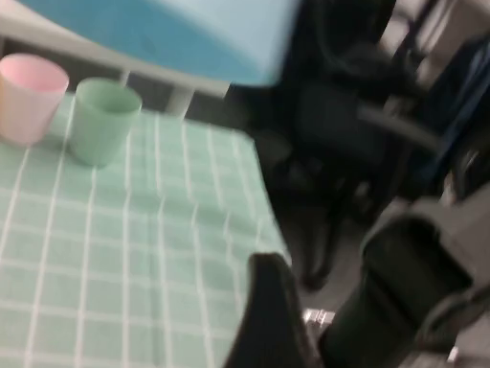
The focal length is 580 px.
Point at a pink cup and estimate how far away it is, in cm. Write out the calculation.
Location: (33, 83)
Edges: (5, 139), (41, 58)
Apparent size = √((41 - 5)² + (139 - 58)²) = 89 px
Real size ≈ 10.5 cm
Depth = focal length · real size / apparent size = 580 · 10.5 / 89 = 68.4 cm
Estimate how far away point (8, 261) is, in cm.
53.7
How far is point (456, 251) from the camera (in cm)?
42.7
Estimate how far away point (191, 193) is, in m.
0.719
